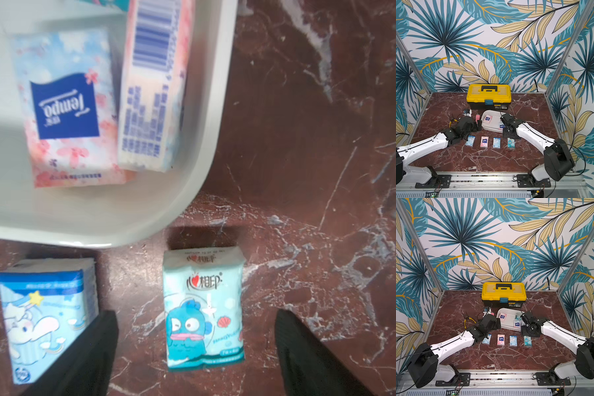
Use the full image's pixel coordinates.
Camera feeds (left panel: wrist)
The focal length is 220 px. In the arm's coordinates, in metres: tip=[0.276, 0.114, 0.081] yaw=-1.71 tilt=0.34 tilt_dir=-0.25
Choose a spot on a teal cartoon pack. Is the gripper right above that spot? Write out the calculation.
Teal cartoon pack: at (202, 308)
Spot straight below the gripper: (193, 274)
Offset right in the image ~ 0.006 m
Offset up in the image ~ -0.021 m
Image right, in the arm's axes = (cos(yaw), sin(yaw)) = (cos(-1.71), sin(-1.71)) = (-0.139, -0.990)
Image up, in the arm's axes = (-sin(yaw), cos(yaw)) = (0.990, -0.139)
Move = offset right * image right + offset up * image up = 0.006 * (-0.139, -0.990) + (-0.021) * (0.990, -0.139) = (-0.022, -0.003) m
Goal = tip + move = (0.276, 0.114) + (-0.022, -0.003) = (0.254, 0.111) m
Distance to move = sqrt((-0.022)**2 + (-0.003)**2) = 0.022 m
Lined up (within 0.02 m)? 0.022 >= 0.02, so no
